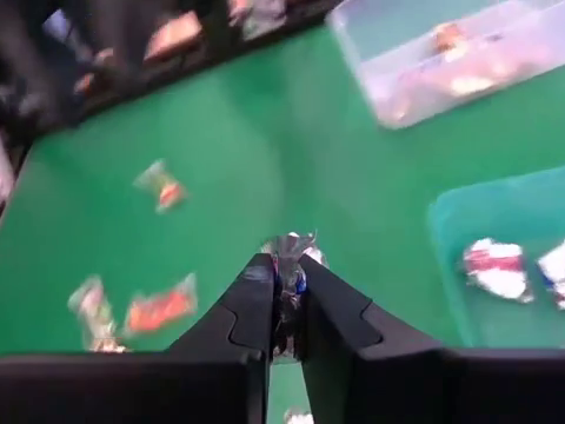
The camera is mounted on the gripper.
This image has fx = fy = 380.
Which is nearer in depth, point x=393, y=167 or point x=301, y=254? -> Point x=301, y=254
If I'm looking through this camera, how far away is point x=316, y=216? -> 32.6 centimetres
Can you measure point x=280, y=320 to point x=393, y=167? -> 26.3 centimetres
